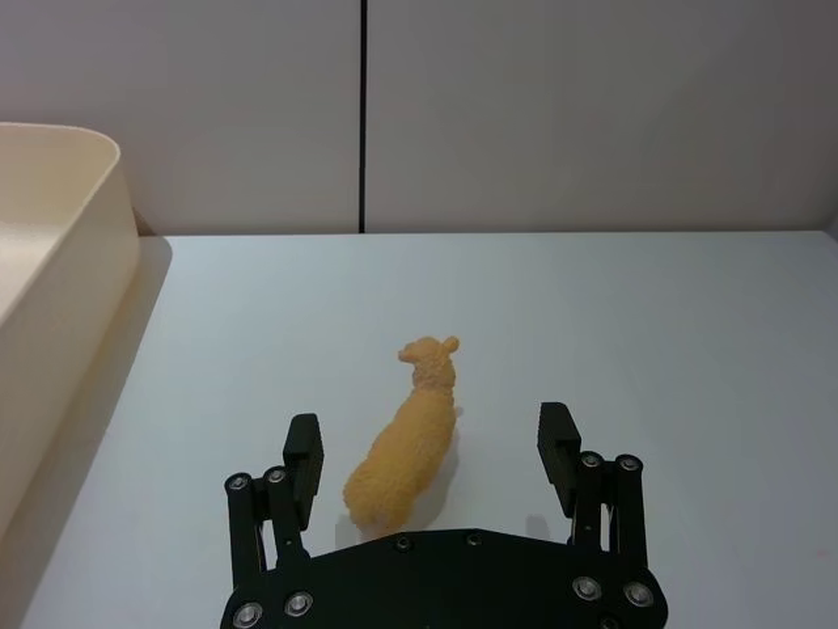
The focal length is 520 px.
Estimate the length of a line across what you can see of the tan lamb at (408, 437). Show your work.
True size ≈ 8.8 cm
Edge pixels: (371, 530), (450, 337)
Apparent size = √((450 − 371)² + (530 − 337)²) = 209 px
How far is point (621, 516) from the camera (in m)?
0.14
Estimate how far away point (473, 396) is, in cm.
30.4
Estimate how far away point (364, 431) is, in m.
0.28
